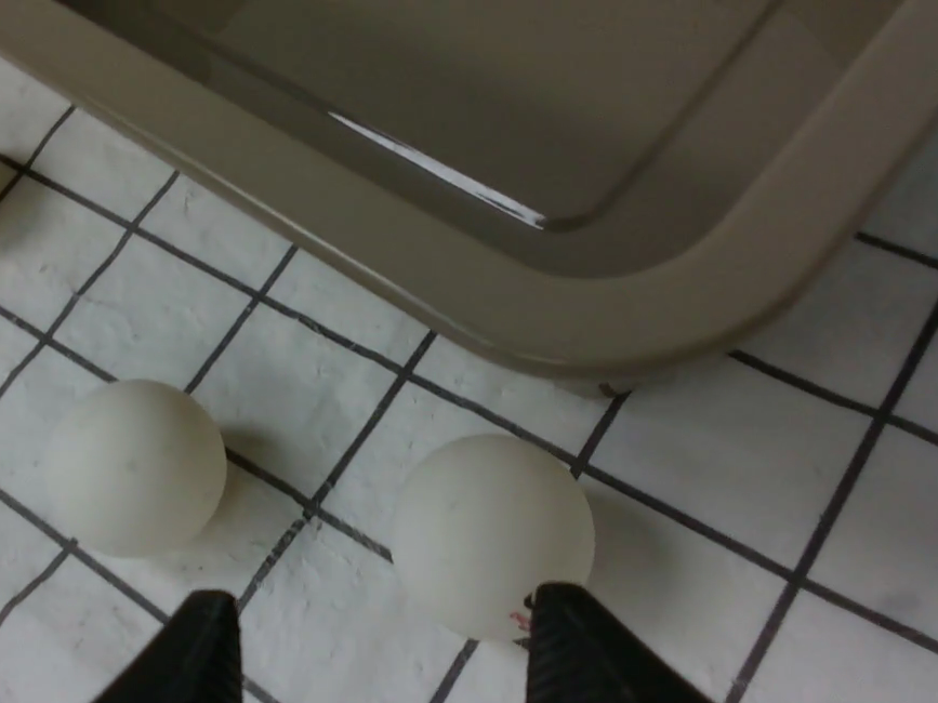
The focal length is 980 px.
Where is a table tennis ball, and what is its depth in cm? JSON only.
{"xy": [493, 515], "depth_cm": 18.3}
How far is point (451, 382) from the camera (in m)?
0.239
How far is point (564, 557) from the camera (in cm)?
18.5
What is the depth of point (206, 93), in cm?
17.3
